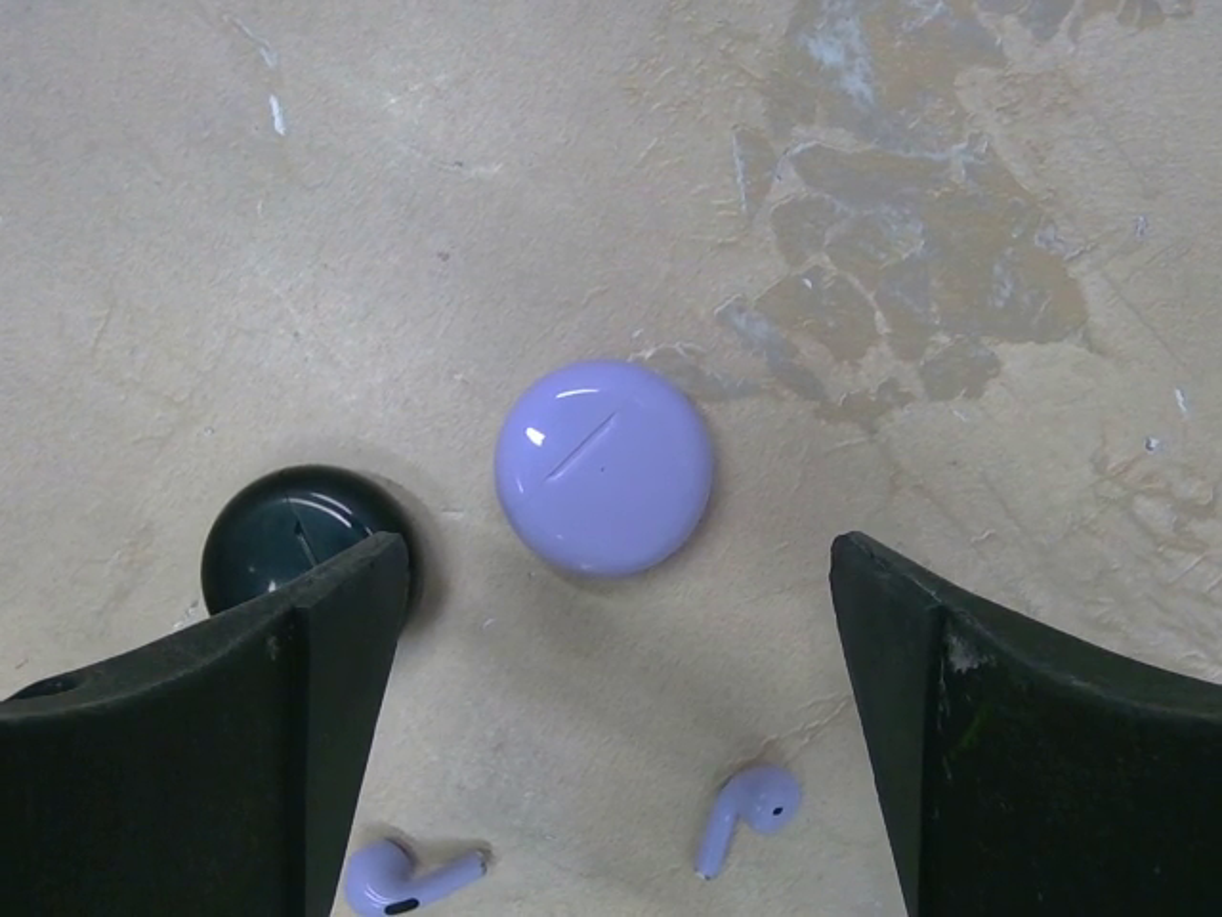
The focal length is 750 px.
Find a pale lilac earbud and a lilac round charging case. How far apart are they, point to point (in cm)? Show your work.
Pale lilac earbud: at (760, 793), depth ≈ 17.8 cm
Lilac round charging case: at (604, 449), depth ≈ 16.5 cm
Gap in the image plane ≈ 9.0 cm
Depth gap = 17.8 - 16.5 = 1.3 cm
Total distance = sqrt(gap in the image plane^2 + depth gap^2) = sqrt(9.0^2 + 1.3^2) = 9.1 cm
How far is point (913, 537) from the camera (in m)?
0.185
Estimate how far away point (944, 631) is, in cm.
9.7
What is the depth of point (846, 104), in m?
0.183
